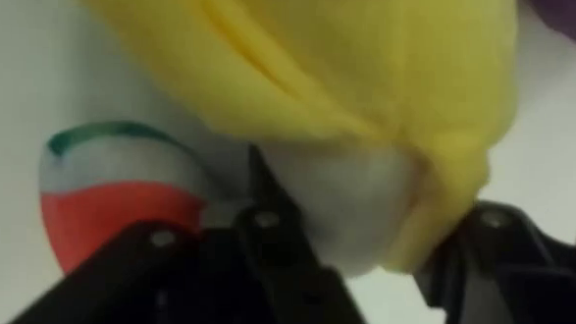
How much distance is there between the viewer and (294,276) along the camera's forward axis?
10.6 centimetres

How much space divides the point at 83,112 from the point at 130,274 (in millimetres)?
79

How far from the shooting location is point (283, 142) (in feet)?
0.451

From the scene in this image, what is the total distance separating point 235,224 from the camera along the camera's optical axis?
0.420ft

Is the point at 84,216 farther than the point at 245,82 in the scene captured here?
Yes

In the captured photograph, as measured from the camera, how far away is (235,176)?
0.185 m

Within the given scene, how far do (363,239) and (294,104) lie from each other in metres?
0.032

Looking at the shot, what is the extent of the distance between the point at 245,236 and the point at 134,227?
0.74 inches

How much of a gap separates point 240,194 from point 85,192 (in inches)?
1.65

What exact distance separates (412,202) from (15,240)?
0.353 ft

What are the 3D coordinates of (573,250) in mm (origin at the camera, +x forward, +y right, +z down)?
(132, 48, 15)

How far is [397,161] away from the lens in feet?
0.452

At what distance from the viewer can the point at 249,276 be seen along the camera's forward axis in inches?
4.34

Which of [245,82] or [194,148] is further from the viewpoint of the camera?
[194,148]

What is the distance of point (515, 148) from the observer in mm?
187

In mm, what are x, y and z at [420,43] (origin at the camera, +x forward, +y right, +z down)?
(128, 23, -21)

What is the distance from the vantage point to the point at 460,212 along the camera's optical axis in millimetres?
140

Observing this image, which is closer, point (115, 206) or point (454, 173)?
point (454, 173)

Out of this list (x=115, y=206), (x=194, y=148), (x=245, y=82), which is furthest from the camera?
(x=194, y=148)

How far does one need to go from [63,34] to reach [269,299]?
10.1cm

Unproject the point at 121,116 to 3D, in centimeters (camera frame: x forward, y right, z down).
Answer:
(17.9, -4.2, -1.1)

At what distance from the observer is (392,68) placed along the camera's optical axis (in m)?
0.129

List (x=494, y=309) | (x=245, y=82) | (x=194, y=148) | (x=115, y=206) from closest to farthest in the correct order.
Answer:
(x=494, y=309) < (x=245, y=82) < (x=115, y=206) < (x=194, y=148)
